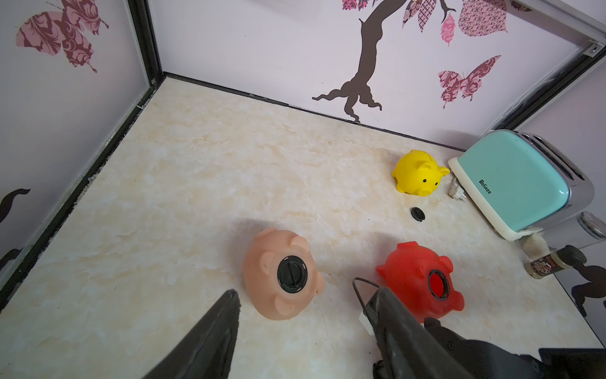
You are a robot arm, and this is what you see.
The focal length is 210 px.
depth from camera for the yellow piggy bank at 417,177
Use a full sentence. The yellow piggy bank at 417,177 has a depth from the camera of 52.9 cm.
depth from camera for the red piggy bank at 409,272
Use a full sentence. The red piggy bank at 409,272 has a depth from the camera of 34.9 cm.
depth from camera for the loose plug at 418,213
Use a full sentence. The loose plug at 418,213 has a depth from the camera of 55.4 cm.
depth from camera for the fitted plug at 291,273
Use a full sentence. The fitted plug at 291,273 has a depth from the camera of 28.6 cm.
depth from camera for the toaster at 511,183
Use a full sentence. The toaster at 511,183 has a depth from the camera of 57.3 cm.
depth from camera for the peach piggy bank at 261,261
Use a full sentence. The peach piggy bank at 261,261 has a depth from the camera of 26.6 cm.
